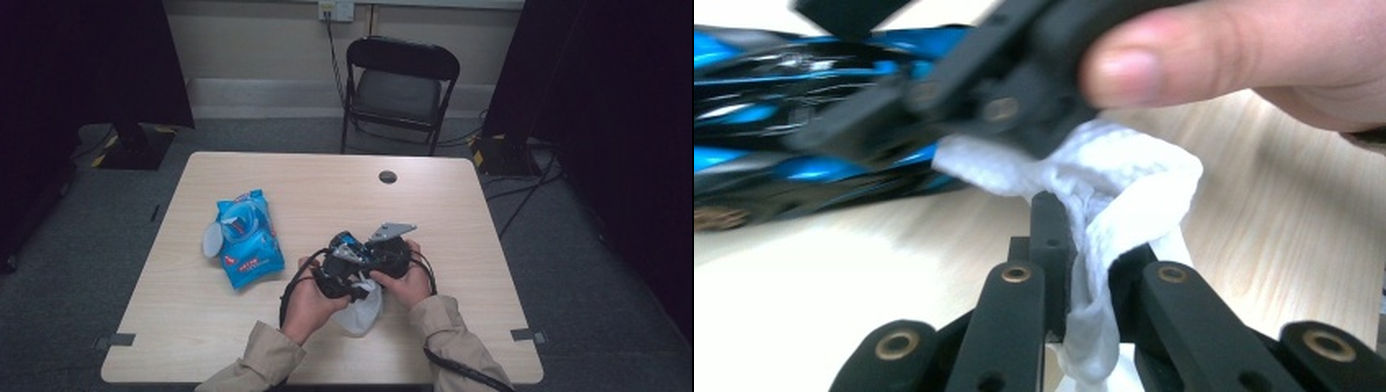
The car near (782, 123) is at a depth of 4.3 in.
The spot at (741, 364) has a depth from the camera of 4.2 in.
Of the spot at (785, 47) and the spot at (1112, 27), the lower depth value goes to the spot at (1112, 27).
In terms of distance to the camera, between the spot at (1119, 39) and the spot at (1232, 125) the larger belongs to the spot at (1232, 125).
